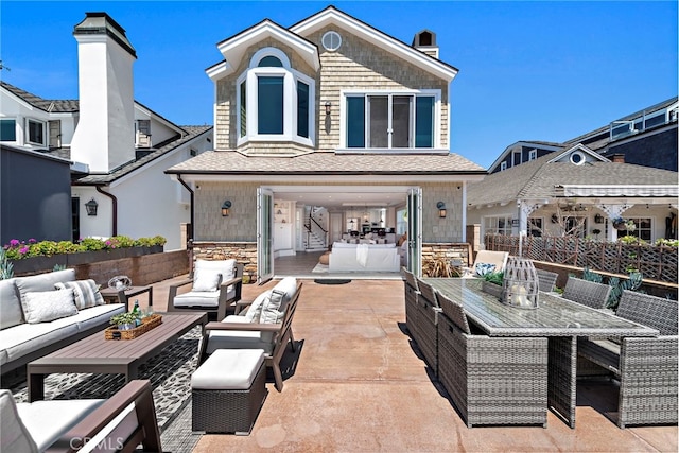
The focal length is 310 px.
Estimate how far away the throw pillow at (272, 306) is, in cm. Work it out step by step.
Opposite edges: (278, 290), (269, 323)
Real size ≈ 37.2 cm
Size in the image = sqrt((278 - 269)^2 + (323 - 290)^2) = 34 px
Distance = focal length * real size / size in the image = 310 * 37.2 / 34 = 339.2 cm
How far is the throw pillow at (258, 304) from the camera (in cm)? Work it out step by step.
Opposite edges: (265, 290), (250, 322)
Real size ≈ 39.2 cm
Size in the image = sqrt((265 - 250)^2 + (322 - 290)^2) = 35 px
Distance = focal length * real size / size in the image = 310 * 39.2 / 35 = 347.2 cm
